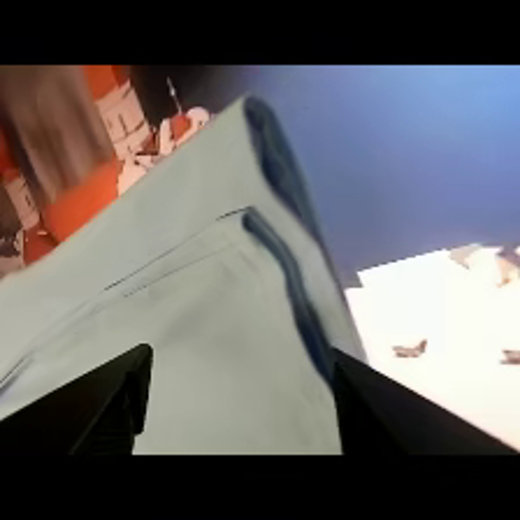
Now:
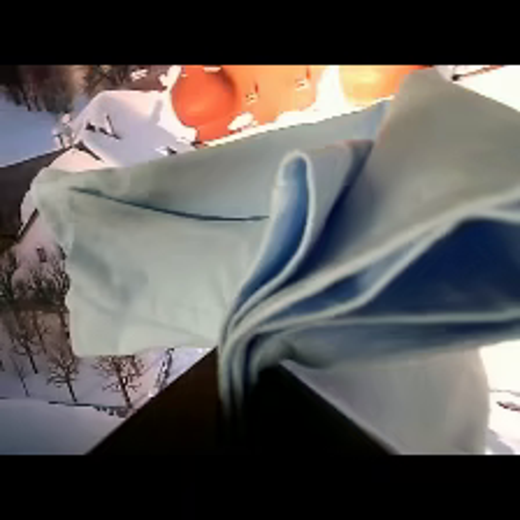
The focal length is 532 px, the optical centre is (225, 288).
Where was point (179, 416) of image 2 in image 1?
on the gripper
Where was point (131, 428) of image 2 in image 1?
on the gripper
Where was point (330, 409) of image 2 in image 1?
on the gripper
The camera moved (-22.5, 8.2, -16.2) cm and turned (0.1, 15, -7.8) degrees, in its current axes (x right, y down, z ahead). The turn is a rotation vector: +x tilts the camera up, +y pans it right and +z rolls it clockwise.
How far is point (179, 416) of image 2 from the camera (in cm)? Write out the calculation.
Match in image 1: it moves with the camera, so can't triangulate
Depth ≈ 11.3 cm
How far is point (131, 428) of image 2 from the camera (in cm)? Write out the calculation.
Match in image 1: it moves with the camera, so can't triangulate
Depth ≈ 10.9 cm
